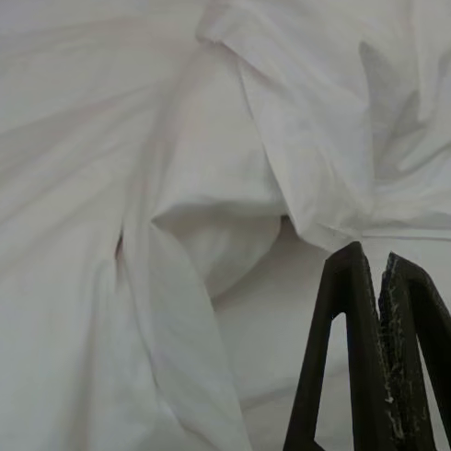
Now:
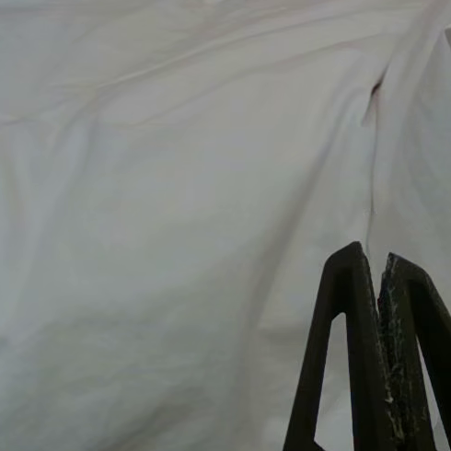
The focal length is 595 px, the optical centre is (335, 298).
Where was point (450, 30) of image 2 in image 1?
[155, 219]
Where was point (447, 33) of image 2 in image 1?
[154, 221]
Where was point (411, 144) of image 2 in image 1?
[158, 306]
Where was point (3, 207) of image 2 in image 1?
out of view
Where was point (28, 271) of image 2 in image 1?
out of view
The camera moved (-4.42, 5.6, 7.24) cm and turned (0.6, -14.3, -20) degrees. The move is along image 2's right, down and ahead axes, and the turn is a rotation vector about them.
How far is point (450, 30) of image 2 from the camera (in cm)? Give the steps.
In image 1: (155, 219)
Lens distortion: small
Without the rotation = (155, 219) rotated by (-0.6, 14.3, 20) degrees = (341, 198)
Disparity in y = 198 − 30 = 168 px
Pixels from centre = 198 − 298 = -100 px
Depth = (focal length × move down − pixels from centre × move ahead) / disparity = (595 × 5.6 − (-100) × 7.24) / 168 = (3332 − (-724)) / 168 = 4056 / 168 = 24.1 cm
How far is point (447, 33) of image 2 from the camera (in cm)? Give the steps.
In image 1: (154, 221)
Lens distortion: small
Without the rotation = (154, 221) rotated by (-0.6, 14.3, 20) degrees = (339, 200)
Disparity in y = 200 − 33 = 167 px
Pixels from centre = 200 − 298 = -98 px
Depth = (focal length × move down − pixels from centre × move ahead) / disparity = (595 × 5.6 − (-98) × 7.24) / 167 = (3332 − (-709.52)) / 167 = 4041.52 / 167 = 24.2 cm
